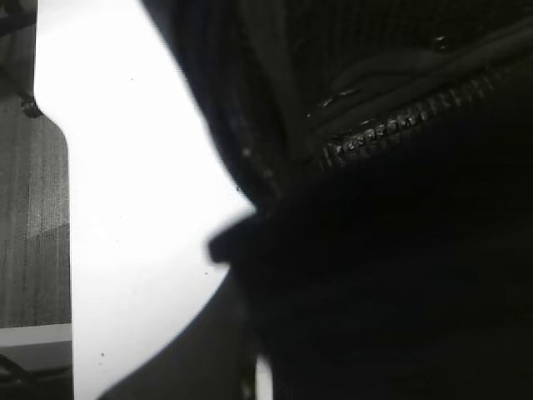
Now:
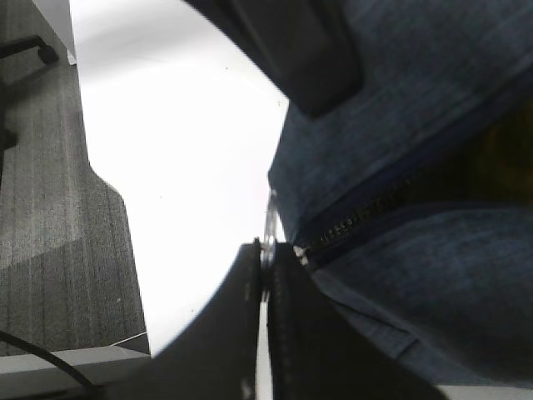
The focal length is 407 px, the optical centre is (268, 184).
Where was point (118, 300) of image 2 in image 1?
hidden
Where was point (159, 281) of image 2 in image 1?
[95, 249]
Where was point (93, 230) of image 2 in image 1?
hidden
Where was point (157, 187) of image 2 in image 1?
[109, 123]
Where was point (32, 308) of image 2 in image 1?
[58, 277]
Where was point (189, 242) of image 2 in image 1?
[140, 196]
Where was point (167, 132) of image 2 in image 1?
[130, 53]
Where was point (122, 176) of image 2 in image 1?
[69, 111]
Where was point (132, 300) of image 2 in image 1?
hidden
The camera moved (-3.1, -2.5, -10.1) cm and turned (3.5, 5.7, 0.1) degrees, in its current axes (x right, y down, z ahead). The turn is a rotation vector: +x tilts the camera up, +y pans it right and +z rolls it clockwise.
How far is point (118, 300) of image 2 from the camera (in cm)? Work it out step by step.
In image 1: hidden, so can't triangulate
Depth ≈ 117.2 cm
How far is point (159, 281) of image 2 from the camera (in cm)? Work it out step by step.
In image 1: (95, 249)
Lens distortion: small
Without the rotation = (95, 249) rotated by (-3.5, -5.7, -0.1) degrees = (43, 279)
Shift in x = 43 - 159 = -116 px
Pixels from centre = 43 - 268 = -225 px
Depth = (focal length × move right - pixels from centre × move ahead) / shift = (407 × (-3.1) - (-225) × (-10.1)) / (-116) = (-1261.7 - 2272.5) / (-116) = -3534.2 / (-116) = 30.5 cm
